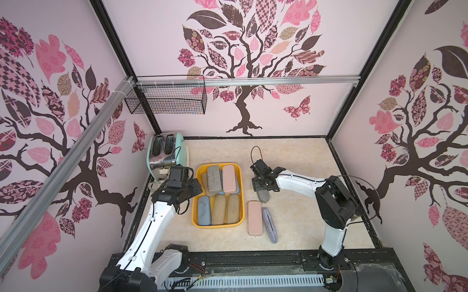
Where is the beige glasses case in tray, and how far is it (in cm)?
(232, 209), 86.8 cm
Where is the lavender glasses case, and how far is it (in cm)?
(268, 221), 81.2 cm
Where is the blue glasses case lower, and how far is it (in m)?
(221, 193), 0.920 m
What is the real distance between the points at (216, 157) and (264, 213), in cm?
47.3
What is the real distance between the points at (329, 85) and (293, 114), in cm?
25.7
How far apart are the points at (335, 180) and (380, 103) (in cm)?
59.6
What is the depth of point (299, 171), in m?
1.064
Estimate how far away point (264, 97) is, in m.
1.064
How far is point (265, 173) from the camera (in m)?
0.742
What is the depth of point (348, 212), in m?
0.502
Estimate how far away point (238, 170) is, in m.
0.989
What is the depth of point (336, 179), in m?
0.523
